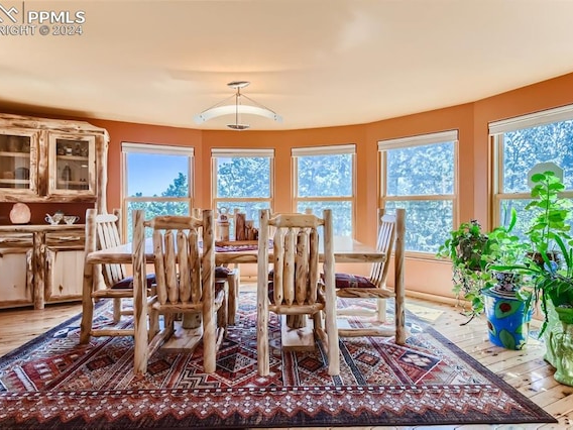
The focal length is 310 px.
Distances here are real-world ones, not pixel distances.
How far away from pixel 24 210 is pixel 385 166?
4.39 m

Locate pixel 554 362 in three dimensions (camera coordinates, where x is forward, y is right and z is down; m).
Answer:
(1.99, 1.70, 0.94)

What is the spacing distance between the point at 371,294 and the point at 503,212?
6.37 feet

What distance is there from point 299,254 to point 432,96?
2438 mm

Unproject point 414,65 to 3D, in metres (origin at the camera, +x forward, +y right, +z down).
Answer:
(2.52, 1.03, -1.21)

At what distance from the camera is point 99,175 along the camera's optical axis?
3623 mm

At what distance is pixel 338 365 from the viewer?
196 cm

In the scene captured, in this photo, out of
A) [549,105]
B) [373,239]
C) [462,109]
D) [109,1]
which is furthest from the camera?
[373,239]

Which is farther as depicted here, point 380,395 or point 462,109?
point 462,109

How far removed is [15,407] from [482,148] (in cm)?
429

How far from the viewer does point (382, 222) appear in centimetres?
279

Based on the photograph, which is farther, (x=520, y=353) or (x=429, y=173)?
(x=429, y=173)

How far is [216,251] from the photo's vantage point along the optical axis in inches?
89.6

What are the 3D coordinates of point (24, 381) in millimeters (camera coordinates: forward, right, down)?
(1858, -1597, 1011)

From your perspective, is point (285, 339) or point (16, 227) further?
point (16, 227)

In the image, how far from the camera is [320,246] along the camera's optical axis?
2.74 metres

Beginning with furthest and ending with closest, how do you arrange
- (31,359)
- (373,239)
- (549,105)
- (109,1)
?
(373,239), (549,105), (31,359), (109,1)

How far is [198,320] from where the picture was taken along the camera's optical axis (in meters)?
2.59

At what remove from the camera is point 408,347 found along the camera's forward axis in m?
2.36

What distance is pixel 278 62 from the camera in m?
2.43

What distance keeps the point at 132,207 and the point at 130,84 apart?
181 cm

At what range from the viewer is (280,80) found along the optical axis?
2.77 meters

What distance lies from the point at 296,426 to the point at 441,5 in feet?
7.84
